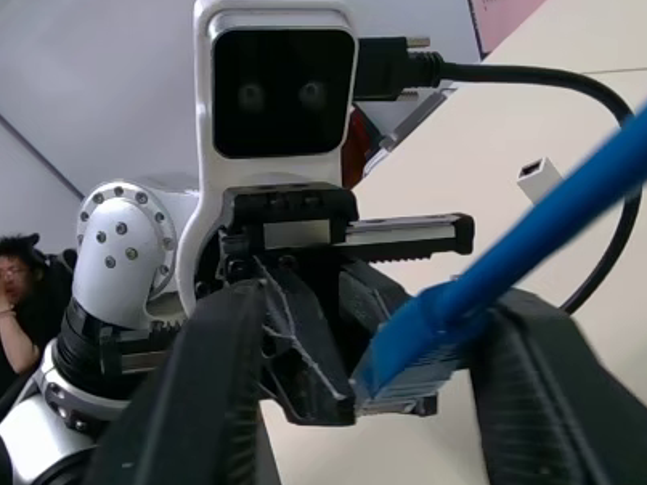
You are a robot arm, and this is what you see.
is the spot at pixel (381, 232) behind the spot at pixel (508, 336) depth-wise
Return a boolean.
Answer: true
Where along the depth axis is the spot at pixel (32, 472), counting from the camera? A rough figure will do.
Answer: ~31 cm
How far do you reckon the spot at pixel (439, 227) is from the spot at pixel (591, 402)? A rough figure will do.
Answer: ~13 cm
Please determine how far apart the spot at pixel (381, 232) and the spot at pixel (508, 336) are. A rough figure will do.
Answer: ~12 cm
